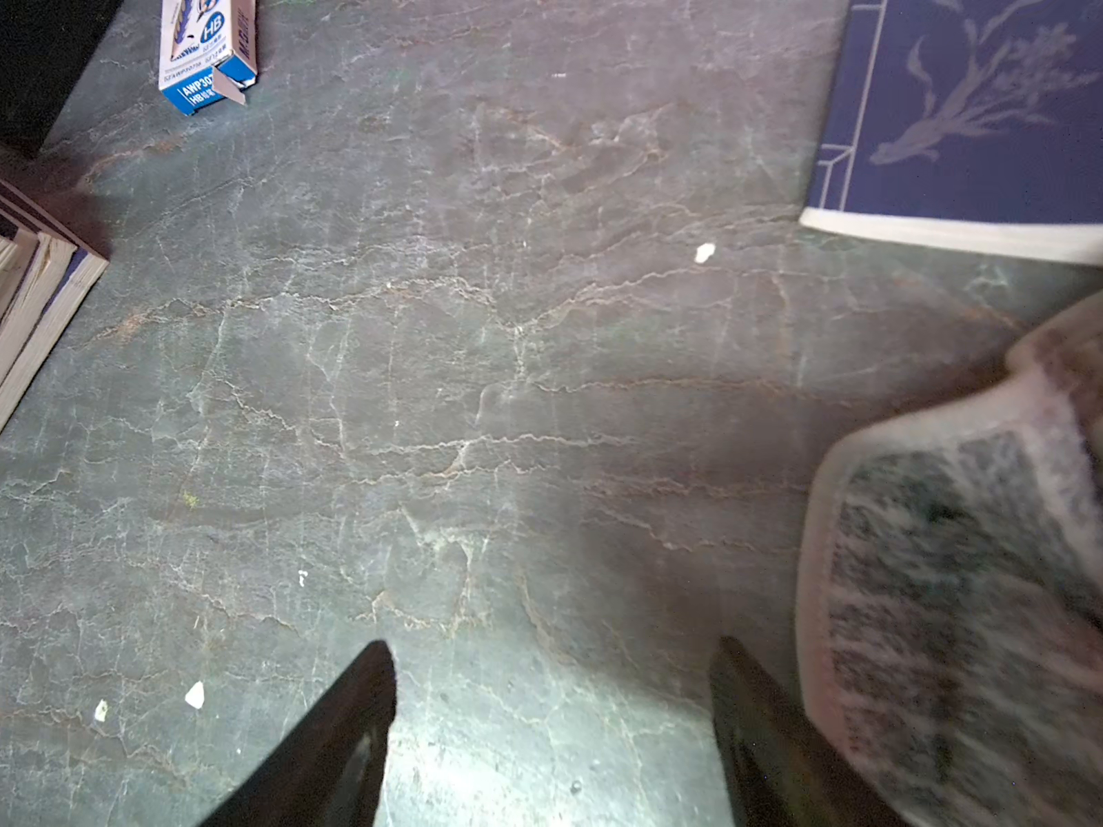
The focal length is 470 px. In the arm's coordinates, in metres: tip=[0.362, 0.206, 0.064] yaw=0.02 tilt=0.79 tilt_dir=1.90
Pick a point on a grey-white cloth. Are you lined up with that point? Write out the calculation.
Grey-white cloth: at (983, 573)
Going straight down, the gripper lands at: (600, 632)
Gap right in the picture ≈ 0.097 m
Gap up in the picture ≈ 0.018 m
Picture right, in the arm's axes = (cos(yaw), sin(yaw)) = (cos(0.02), sin(0.02)) = (1.000, 0.020)
Picture up, in the arm's axes = (-sin(yaw), cos(yaw)) = (-0.020, 1.000)
Move = gap right × picture right + gap up × picture up = 0.097 × (1.000, 0.020) + 0.018 × (-0.020, 1.000) = (0.097, 0.020) m
New position = tip + move = (0.362, 0.206) + (0.097, 0.020) = (0.459, 0.226) m
Length of the move = √(0.097² + 0.020²) = 0.099 m
Lined up (within 0.02 m)? 0.099 ≥ 0.02, so no
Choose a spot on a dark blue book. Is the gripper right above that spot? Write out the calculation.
Dark blue book: at (1013, 107)
Going straight down, the gripper lands at: (600, 632)
Gap right in the picture ≈ 0.123 m
Gap up in the picture ≈ 0.135 m
Picture right, in the arm's axes = (cos(yaw), sin(yaw)) = (cos(0.02), sin(0.02)) = (1.000, 0.020)
Picture up, in the arm's axes = (-sin(yaw), cos(yaw)) = (-0.020, 1.000)
Move = gap right × picture right + gap up × picture up = 0.123 × (1.000, 0.020) + 0.135 × (-0.020, 1.000) = (0.120, 0.137) m
New position = tip + move = (0.362, 0.206) + (0.120, 0.137) = (0.482, 0.343) m
Length of the move = √(0.120² + 0.137²) = 0.182 m
Lined up (within 0.02 m)? 0.182 ≥ 0.02, so no
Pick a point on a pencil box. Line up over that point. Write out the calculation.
Pencil box: at (206, 50)
Going straight down, the gripper lands at: (600, 632)
Gap right in the picture ≈ -0.196 m
Gap up in the picture ≈ 0.252 m
Picture right, in the arm's axes = (cos(yaw), sin(yaw)) = (cos(0.02), sin(0.02)) = (1.000, 0.020)
Picture up, in the arm's axes = (-sin(yaw), cos(yaw)) = (-0.020, 1.000)
Move = gap right × picture right + gap up × picture up = -0.196 × (1.000, 0.020) + 0.252 × (-0.020, 1.000) = (-0.201, 0.248) m
New position = tip + move = (0.362, 0.206) + (-0.201, 0.248) = (0.161, 0.454) m
Length of the move = √((-0.201)² + 0.248²) = 0.319 m
Lined up before moving (within 0.02 m)? 0.319 ≥ 0.02, so no
